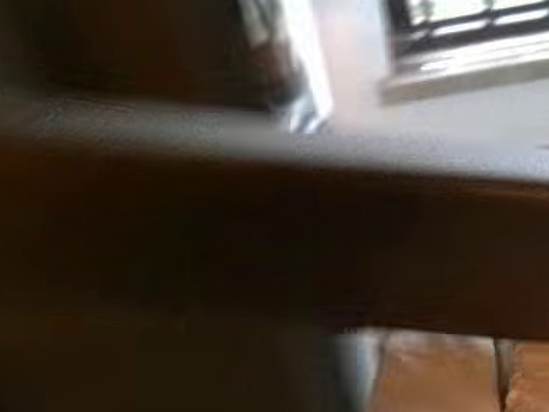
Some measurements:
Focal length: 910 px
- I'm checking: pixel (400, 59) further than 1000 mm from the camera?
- yes
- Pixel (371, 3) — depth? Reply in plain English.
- The depth of pixel (371, 3) is 178.5 cm.
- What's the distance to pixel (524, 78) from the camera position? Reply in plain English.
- In this image, the depth of pixel (524, 78) is roughly 182.6 cm.
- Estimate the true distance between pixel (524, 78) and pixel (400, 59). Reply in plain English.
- From pixel (524, 78) to pixel (400, 59) it is 26.0 cm.
